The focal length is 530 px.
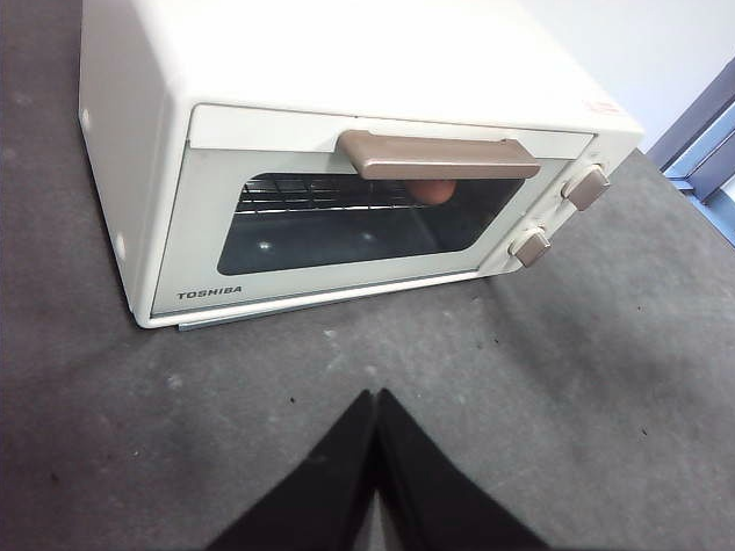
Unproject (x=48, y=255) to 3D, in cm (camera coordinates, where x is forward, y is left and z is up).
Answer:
(37.3, 22.2, 1.4)

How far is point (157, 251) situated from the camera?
0.287 metres

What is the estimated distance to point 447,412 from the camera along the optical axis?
1.395ft

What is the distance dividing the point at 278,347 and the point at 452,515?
1.115ft

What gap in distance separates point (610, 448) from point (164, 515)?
0.376 meters

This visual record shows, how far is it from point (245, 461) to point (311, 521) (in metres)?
0.286

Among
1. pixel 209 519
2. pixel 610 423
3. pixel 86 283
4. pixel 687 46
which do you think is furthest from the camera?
pixel 687 46

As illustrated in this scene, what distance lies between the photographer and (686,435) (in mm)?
526

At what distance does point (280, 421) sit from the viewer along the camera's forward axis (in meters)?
0.363

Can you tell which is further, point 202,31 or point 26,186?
point 26,186

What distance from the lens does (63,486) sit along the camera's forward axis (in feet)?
0.948

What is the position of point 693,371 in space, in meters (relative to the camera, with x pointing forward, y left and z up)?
(0.602, -0.375, -0.111)

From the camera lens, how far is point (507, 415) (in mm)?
449

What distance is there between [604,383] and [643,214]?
413mm

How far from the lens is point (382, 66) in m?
0.295

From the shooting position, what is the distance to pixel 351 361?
0.419 meters

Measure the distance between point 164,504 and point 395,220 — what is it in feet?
0.875

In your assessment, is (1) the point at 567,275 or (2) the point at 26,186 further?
(1) the point at 567,275

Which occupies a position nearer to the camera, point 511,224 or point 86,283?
point 86,283

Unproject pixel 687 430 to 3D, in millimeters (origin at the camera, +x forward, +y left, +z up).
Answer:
(532, -326, -158)

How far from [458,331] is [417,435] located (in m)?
0.403

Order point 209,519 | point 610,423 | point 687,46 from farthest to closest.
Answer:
point 687,46 > point 610,423 > point 209,519

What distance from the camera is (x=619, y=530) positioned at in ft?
1.375
